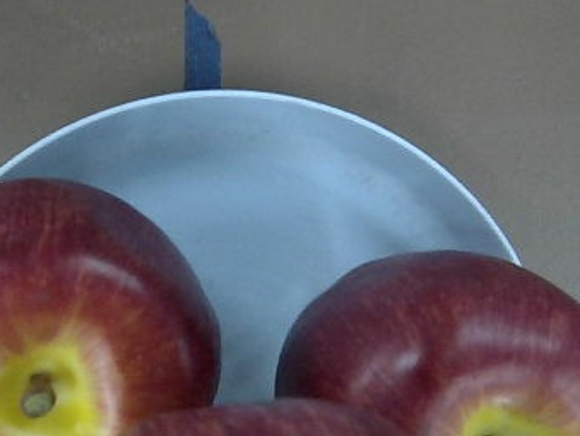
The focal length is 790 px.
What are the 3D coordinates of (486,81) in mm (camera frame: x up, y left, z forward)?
(38, -54, 231)

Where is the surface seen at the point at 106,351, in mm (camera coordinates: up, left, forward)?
(-26, 35, 149)

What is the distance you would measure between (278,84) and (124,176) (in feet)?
0.16

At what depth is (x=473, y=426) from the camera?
0.17 meters

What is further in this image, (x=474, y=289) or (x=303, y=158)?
(x=303, y=158)

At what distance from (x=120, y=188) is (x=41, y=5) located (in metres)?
0.05

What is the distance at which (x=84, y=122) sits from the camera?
192mm

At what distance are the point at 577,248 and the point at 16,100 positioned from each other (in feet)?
0.54

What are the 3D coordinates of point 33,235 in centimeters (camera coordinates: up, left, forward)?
(-0.3, 5.0, 15.1)

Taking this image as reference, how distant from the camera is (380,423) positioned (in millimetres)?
131

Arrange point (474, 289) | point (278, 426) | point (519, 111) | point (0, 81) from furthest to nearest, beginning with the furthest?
point (519, 111) > point (0, 81) > point (474, 289) > point (278, 426)

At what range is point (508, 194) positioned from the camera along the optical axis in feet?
0.78

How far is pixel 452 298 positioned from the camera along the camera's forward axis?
6.77 inches

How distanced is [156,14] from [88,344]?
0.333 feet

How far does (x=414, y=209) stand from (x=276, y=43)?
0.193ft

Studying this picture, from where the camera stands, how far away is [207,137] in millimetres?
206

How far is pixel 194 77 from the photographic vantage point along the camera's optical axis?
0.22 metres

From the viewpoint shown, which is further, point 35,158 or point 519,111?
point 519,111

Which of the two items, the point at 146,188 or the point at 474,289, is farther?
the point at 146,188

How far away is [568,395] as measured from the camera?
0.17 metres

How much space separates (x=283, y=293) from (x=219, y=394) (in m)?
0.03

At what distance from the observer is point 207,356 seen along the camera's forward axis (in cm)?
16.3

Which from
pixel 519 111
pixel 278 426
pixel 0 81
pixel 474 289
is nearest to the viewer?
pixel 278 426
